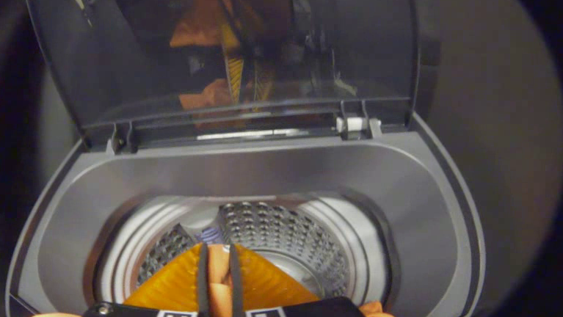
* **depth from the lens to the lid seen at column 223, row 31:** 153 mm.
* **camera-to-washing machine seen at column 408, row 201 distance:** 180 mm.
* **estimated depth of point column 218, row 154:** 186 mm.
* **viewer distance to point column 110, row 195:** 186 mm.
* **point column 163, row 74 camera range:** 169 mm.
